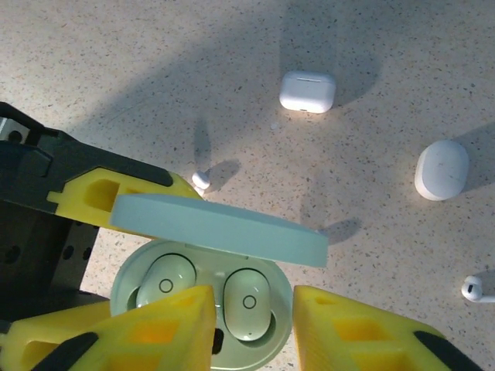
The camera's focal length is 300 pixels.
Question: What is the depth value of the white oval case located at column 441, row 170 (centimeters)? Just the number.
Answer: 29

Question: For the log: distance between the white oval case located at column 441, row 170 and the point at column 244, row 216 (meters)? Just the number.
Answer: 0.28

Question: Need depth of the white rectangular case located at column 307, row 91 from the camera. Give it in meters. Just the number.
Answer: 0.33

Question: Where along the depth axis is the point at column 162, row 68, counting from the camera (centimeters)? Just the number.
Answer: 38

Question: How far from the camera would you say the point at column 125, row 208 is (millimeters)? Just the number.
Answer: 73

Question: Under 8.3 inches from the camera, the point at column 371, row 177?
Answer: No

